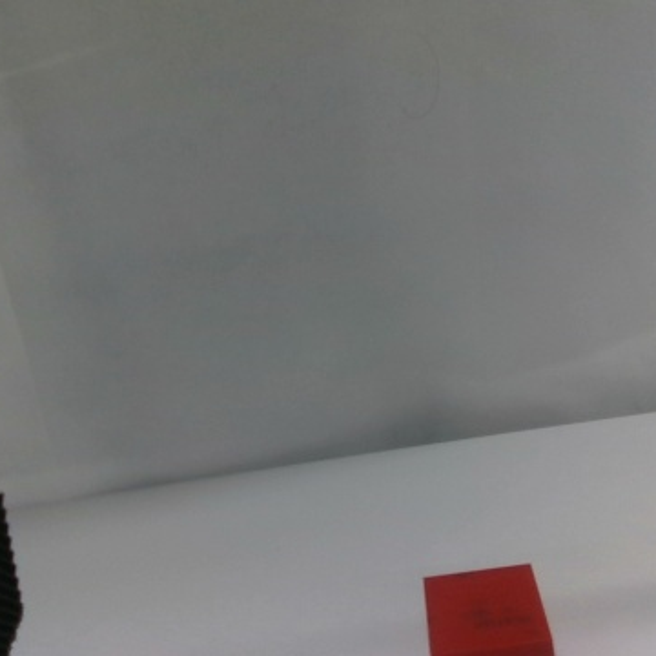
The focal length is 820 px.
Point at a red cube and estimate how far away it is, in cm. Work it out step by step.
Location: (485, 611)
Edge pixels: (429, 620), (541, 609)
Size in the image = sqrt((541 - 429)^2 + (620 - 609)^2) = 113 px
True size ≈ 4.8 cm
Distance from the camera = focal length * true size / size in the image = 820 * 4.8 / 113 = 34.8 cm
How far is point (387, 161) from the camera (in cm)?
56.9
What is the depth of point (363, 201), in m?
0.578
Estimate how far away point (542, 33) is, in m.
0.546
